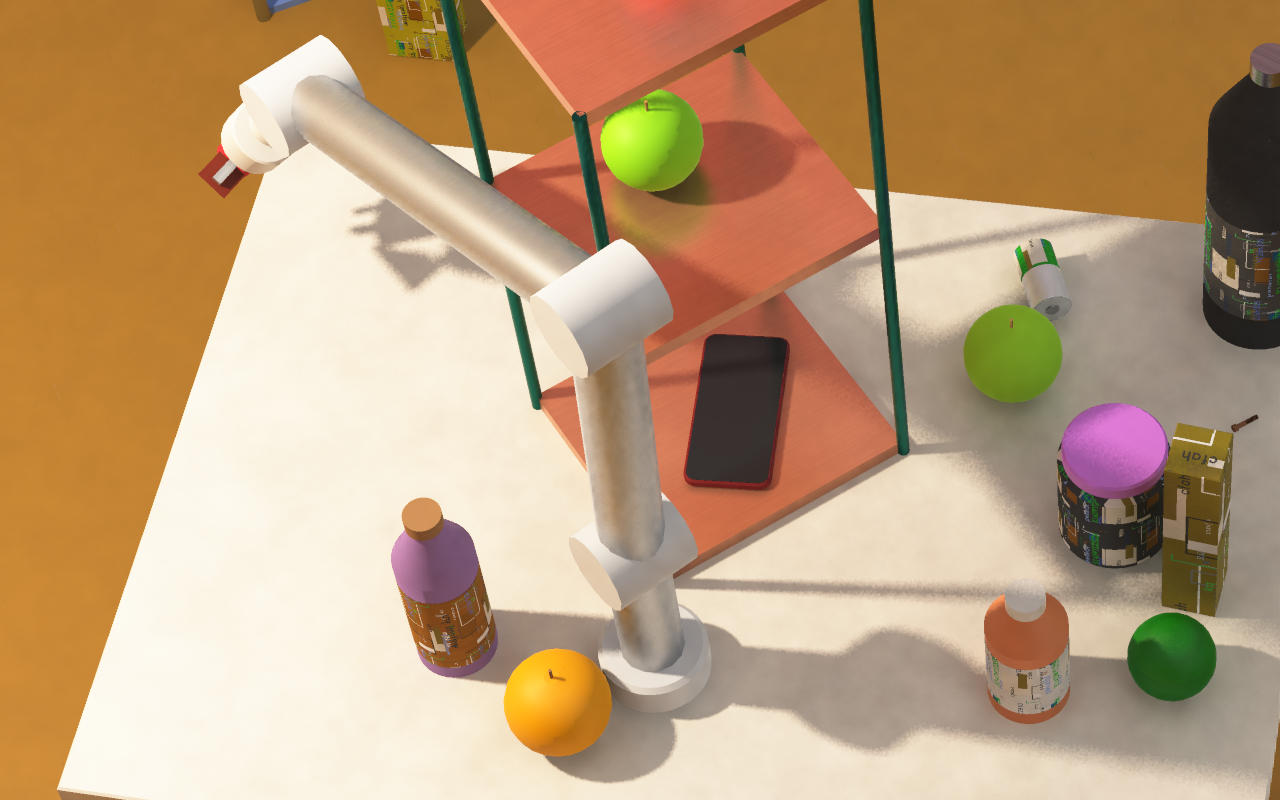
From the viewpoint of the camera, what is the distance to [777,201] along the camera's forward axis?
274.0cm

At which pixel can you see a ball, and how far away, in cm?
(1171,656), 275.6 cm

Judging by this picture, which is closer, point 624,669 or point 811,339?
point 624,669

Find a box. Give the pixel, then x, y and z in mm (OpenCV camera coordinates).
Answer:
(1196,519), at (410, 88, 2738)

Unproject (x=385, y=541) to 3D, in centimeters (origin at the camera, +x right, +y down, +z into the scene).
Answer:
(-20.3, 11.3, 296.3)

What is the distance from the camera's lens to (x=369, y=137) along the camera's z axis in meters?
2.664

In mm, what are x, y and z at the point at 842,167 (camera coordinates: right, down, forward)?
(216, -248, 3968)

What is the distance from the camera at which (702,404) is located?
2.980 metres

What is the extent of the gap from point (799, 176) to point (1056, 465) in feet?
1.167

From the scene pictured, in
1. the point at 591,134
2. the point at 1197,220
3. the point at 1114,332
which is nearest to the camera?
the point at 591,134

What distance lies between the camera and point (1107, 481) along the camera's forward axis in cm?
279.0

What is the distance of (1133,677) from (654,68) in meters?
0.649

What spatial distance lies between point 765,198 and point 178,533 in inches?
23.00

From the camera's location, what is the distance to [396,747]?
9.363ft

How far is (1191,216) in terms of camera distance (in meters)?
3.882

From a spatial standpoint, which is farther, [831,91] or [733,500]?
[831,91]

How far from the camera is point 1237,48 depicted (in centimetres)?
400.4

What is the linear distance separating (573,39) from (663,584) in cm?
46.5

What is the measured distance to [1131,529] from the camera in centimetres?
282.6
